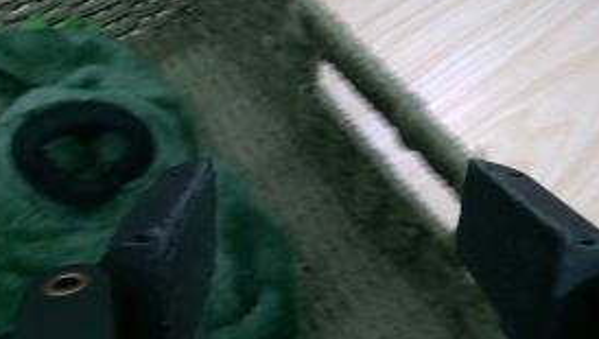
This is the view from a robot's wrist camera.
the basket wall at <381, 108> depth estimate (inches):
6
the basket wall at <381, 108> distance from the plush toy at <68, 173> (inches):
4
the plush toy at <68, 173> depth value (inches):
7
distance camera to point <541, 134> (inches):
11
excess range of point <274, 189> relative to point <287, 53> (inches):
2
depth of point <121, 71> (inches):
9
